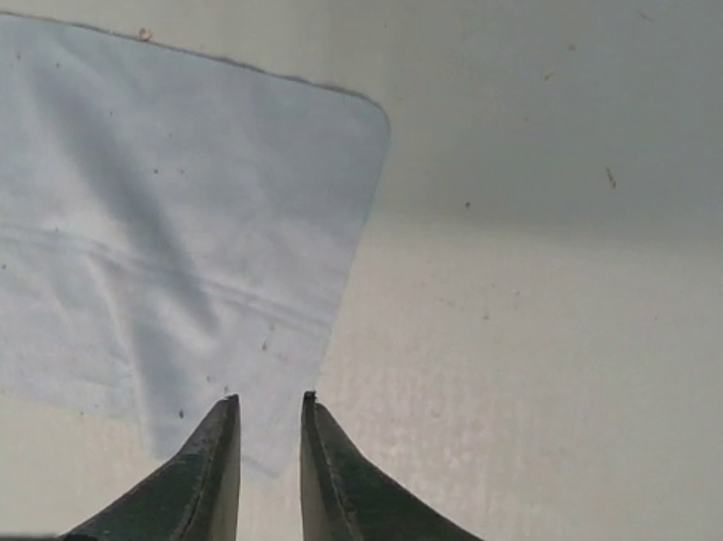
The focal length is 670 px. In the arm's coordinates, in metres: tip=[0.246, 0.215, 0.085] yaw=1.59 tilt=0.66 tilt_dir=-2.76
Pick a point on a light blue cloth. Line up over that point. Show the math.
Light blue cloth: at (155, 233)
Where the gripper would land: (330, 330)
Offset right in the image: about -0.059 m
Offset up in the image: about 0.030 m
Image right, in the arm's axes = (cos(yaw), sin(yaw)) = (cos(1.59), sin(1.59)) = (-0.019, 1.000)
Image up, in the arm's axes = (-sin(yaw), cos(yaw)) = (-1.000, -0.019)
Move = offset right * image right + offset up * image up = -0.059 * (-0.019, 1.000) + 0.030 * (-1.000, -0.019) = (-0.029, -0.060) m
Goal = tip + move = (0.246, 0.215) + (-0.029, -0.060) = (0.217, 0.155) m
Distance to move = sqrt((-0.029)^2 + (-0.060)^2) = 0.067 m
Already lined up (within 0.02 m)? 0.067 >= 0.02, so no
